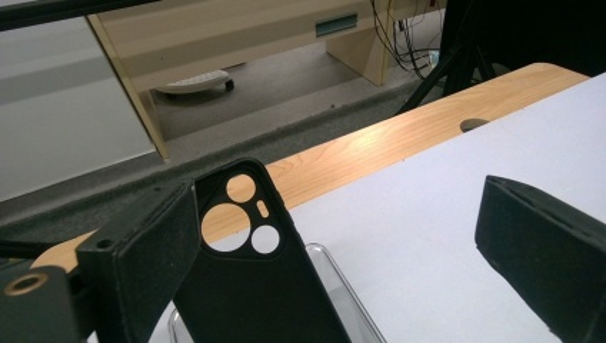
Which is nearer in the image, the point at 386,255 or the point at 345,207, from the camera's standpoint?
the point at 386,255

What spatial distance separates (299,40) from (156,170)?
0.843 m

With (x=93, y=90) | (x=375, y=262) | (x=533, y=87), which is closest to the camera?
(x=375, y=262)

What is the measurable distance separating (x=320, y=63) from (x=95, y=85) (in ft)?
4.200

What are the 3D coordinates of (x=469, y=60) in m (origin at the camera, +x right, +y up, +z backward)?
(0.732, 0.489, -1.362)

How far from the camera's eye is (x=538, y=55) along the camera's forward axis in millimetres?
1170

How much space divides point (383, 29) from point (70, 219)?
158.6cm

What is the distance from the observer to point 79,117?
111.1 centimetres

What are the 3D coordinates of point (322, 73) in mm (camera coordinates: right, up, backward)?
(110, 586, -1859)

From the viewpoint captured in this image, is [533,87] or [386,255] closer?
[386,255]

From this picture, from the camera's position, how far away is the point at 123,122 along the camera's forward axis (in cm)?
119.4

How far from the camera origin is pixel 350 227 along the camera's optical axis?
29.8cm

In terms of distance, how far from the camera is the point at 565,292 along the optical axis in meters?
0.067

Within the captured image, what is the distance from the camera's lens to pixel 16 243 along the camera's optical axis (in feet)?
3.240

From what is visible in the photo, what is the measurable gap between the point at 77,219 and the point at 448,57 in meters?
1.669

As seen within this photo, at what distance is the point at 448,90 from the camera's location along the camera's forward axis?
148.9 centimetres

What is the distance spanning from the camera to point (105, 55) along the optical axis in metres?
1.041

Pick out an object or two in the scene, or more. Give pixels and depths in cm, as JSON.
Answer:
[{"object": "phone case", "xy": [257, 285], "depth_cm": 18.7}]
